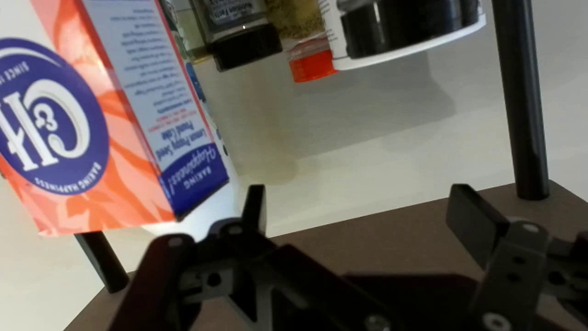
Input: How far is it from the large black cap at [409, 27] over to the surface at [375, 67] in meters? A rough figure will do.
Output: Close to 0.33 m.
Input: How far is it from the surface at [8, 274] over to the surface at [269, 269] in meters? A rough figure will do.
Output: Close to 0.77 m.
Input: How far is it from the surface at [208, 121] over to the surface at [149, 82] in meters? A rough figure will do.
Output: Close to 0.03 m.
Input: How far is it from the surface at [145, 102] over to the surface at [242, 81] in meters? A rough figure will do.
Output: Close to 0.37 m.
